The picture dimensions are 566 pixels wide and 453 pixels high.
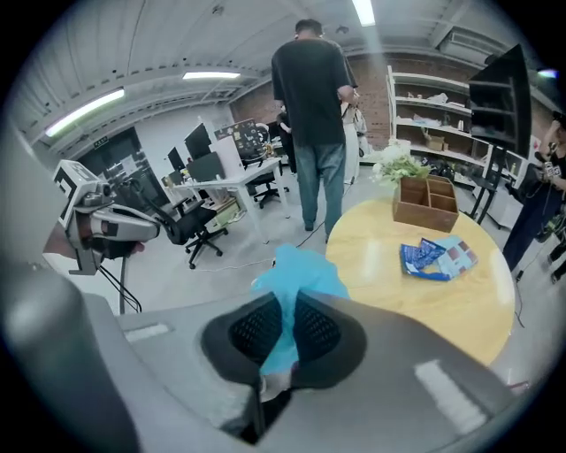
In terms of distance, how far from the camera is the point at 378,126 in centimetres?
215.3

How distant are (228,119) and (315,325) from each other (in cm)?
565.8

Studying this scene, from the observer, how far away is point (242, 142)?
102.4 cm

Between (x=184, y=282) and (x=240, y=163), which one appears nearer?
(x=240, y=163)

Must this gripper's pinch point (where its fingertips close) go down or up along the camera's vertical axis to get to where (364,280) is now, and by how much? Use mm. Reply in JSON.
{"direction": "down", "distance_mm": 73}

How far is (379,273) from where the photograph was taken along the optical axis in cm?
25.4

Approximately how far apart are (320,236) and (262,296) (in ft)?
4.374

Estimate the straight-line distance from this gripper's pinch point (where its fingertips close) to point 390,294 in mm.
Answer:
260

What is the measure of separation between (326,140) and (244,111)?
4513 mm

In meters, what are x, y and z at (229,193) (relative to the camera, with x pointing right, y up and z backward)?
(-0.912, 0.473, -2.020)

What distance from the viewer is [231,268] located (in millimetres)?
1272

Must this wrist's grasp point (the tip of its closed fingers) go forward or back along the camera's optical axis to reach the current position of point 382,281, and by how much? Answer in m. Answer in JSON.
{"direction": "forward", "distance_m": 0.132}

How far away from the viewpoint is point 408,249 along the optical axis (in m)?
0.258

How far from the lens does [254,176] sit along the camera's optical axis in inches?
43.86

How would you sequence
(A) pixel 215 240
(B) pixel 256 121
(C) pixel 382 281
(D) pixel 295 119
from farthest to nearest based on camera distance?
(B) pixel 256 121 → (A) pixel 215 240 → (D) pixel 295 119 → (C) pixel 382 281

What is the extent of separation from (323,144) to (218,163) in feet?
2.711

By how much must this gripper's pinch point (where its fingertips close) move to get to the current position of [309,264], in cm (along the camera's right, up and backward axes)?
(2.8, 1.5, -1.1)

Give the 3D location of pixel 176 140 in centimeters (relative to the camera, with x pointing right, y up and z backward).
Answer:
(-310.0, 232.9, -277.0)

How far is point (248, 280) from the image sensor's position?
3.702 ft

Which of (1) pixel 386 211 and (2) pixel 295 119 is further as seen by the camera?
(2) pixel 295 119

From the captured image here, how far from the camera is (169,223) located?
3.490ft

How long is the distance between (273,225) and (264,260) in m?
0.546

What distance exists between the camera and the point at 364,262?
0.947ft

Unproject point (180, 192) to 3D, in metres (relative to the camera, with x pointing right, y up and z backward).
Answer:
(-2.158, 0.621, -2.283)

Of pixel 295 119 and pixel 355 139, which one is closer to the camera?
pixel 295 119

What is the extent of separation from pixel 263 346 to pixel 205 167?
143.4 cm

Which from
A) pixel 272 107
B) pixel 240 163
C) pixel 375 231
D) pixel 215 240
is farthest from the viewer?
pixel 272 107
